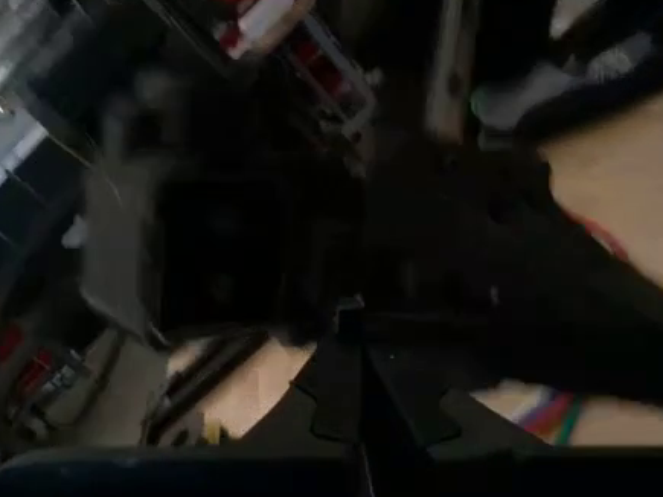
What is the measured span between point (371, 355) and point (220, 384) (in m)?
0.539

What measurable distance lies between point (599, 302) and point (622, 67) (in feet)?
1.318

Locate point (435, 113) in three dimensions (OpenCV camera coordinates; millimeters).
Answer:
(26, -34, 128)

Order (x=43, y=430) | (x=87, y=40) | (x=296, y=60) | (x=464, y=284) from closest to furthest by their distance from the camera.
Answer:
(x=464, y=284), (x=87, y=40), (x=296, y=60), (x=43, y=430)

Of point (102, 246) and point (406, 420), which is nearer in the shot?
point (406, 420)

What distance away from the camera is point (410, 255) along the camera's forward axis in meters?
0.120

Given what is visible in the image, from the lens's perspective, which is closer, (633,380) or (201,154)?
(633,380)

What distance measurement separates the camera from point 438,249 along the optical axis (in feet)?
0.379

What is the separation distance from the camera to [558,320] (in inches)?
3.82

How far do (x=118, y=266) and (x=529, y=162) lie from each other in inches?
4.27

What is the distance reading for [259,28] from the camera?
7.824 feet

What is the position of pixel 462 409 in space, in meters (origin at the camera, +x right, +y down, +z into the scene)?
(0.018, 0.022, 0.067)

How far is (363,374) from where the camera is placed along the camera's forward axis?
0.081m

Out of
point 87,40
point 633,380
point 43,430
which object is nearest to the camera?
point 633,380

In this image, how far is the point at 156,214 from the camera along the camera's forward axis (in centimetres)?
11.2

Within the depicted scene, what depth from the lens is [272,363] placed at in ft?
1.766

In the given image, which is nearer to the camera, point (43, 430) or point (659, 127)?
point (659, 127)

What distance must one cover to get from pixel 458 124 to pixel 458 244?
0.036m

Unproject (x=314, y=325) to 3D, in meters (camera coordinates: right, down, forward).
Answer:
(-0.005, 0.022, 0.139)

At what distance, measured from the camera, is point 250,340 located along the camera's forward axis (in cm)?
58.3

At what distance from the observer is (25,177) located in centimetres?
421.8

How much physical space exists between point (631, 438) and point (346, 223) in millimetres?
194

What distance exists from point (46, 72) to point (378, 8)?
11.0cm
